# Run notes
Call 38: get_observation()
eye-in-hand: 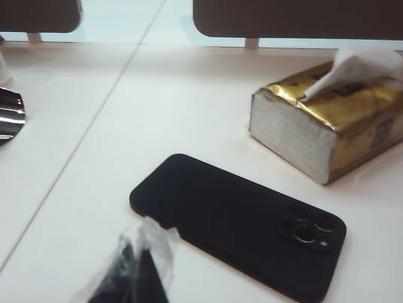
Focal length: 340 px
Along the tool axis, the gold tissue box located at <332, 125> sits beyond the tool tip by 0.18 m.
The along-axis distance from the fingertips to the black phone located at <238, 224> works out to 0.13 m.
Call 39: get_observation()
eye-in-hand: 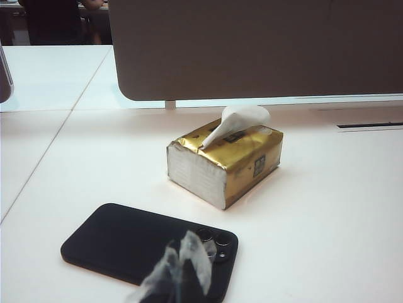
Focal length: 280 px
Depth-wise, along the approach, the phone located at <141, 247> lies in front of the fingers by 0.13 m.
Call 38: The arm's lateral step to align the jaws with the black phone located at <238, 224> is 0.06 m to the right.
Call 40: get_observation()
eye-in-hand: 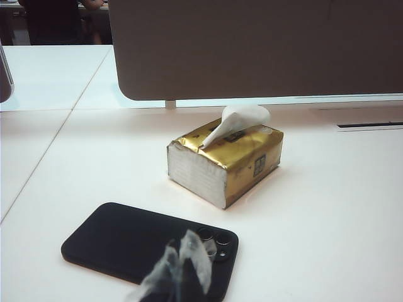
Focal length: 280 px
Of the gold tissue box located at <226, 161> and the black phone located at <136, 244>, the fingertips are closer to the black phone.
